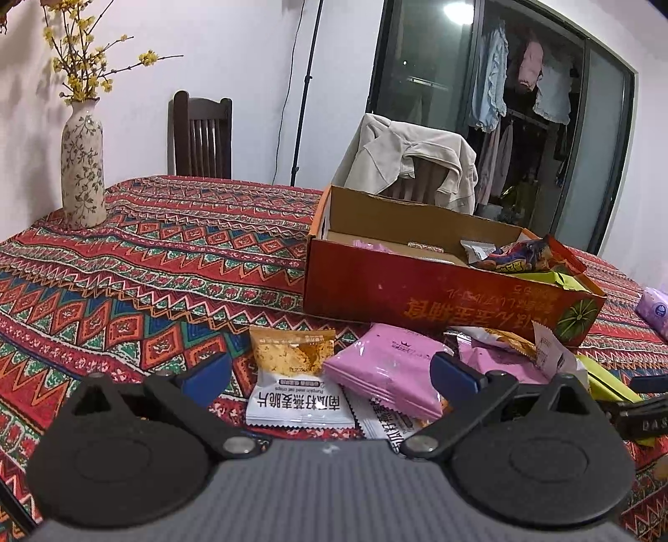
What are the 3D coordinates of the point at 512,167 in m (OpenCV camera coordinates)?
(2.159, -1.310, 3.097)

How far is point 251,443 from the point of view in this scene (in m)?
0.060

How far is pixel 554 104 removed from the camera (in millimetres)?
2111

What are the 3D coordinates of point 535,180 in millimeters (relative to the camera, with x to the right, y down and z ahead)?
(2610, -1240, 3246)

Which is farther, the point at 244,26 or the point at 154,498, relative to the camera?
the point at 244,26

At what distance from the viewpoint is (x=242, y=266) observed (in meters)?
0.327

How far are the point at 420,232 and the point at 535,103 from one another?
10.219 feet

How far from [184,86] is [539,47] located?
2.873 metres

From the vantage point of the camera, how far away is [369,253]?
235mm

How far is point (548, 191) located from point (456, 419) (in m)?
4.052

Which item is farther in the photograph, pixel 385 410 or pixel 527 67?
pixel 527 67

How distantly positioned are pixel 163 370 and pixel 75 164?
0.350 meters

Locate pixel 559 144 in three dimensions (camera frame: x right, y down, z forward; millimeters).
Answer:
(2776, -1623, 2783)

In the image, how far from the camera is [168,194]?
0.534m

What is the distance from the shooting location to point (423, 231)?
0.454 meters

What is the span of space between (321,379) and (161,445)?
0.137 m

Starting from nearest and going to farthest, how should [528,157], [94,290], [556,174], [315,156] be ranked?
1. [94,290]
2. [315,156]
3. [556,174]
4. [528,157]

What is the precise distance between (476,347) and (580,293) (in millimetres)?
150

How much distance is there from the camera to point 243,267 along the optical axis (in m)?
0.325

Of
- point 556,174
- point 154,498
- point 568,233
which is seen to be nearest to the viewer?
point 154,498

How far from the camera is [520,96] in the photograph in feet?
7.424

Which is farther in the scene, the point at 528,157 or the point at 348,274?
the point at 528,157

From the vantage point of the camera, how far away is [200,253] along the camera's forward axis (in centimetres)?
33.8
